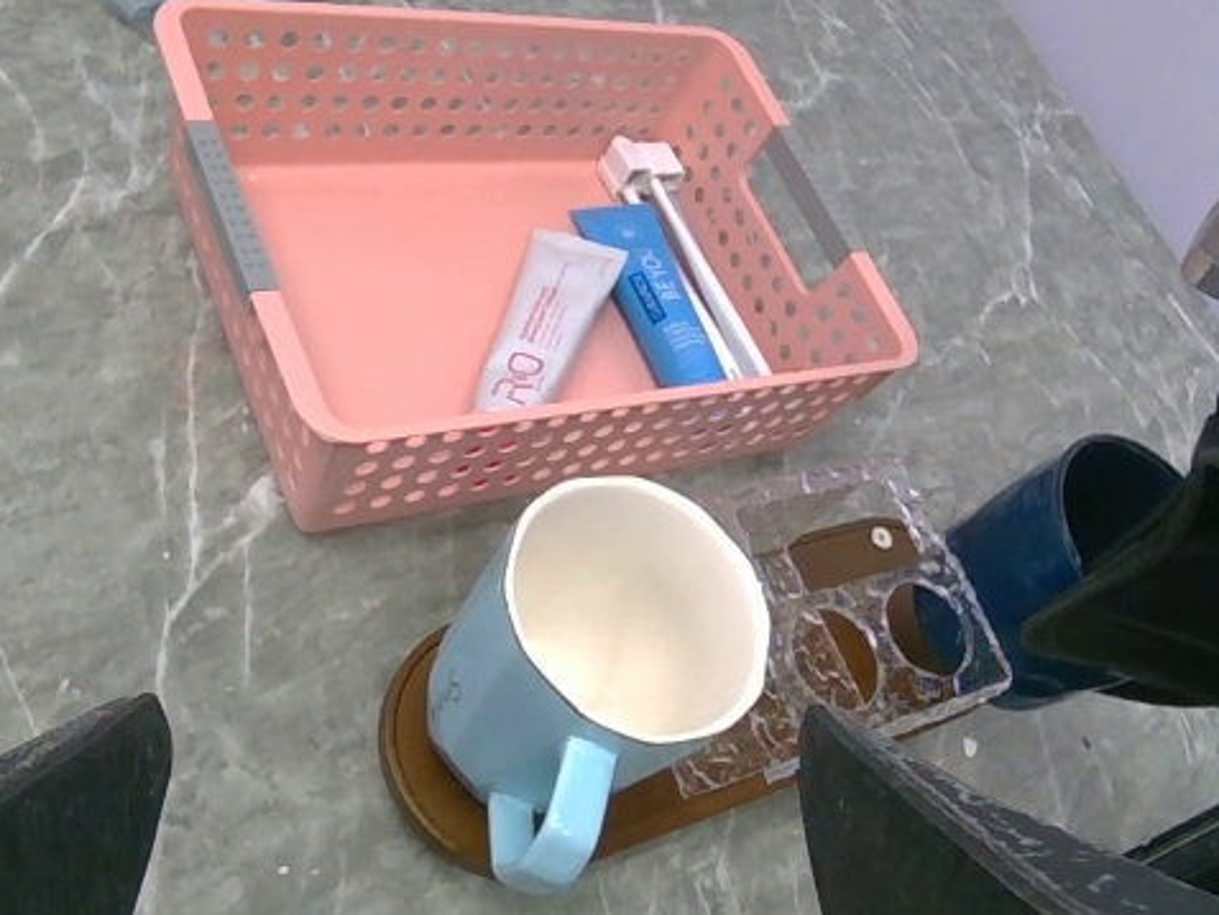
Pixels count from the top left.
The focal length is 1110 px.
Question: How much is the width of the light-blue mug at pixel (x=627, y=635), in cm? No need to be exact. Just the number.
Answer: 7

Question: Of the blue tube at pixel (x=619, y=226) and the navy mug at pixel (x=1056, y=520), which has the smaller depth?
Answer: navy mug

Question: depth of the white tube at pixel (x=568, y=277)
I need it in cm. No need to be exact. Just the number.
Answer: 53

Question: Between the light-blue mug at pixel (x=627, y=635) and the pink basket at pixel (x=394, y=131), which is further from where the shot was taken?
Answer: pink basket

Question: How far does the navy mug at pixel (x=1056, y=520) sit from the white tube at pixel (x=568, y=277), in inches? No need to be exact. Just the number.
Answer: 10

